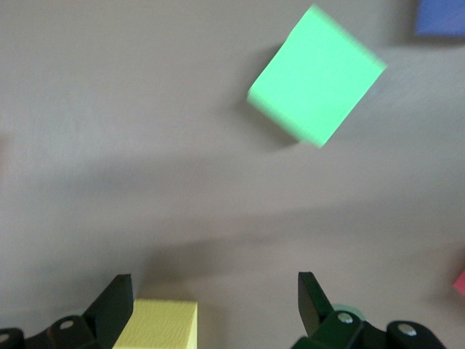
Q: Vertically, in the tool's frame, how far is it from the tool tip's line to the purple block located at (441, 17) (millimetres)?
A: 174 mm up
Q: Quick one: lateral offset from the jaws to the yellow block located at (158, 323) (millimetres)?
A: 51 mm to the left
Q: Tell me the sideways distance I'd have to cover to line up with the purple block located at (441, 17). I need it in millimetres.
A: 171 mm to the right
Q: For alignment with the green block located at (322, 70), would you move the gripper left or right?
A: right
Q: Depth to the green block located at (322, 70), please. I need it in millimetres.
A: approx. 173 mm
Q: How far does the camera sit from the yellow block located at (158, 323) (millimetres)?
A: approx. 230 mm
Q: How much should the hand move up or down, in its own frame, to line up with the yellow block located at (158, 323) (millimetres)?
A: 70 mm down
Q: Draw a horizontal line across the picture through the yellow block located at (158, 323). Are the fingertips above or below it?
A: above
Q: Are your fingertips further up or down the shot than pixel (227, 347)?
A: up
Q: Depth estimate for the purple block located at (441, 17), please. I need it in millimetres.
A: approx. 215 mm
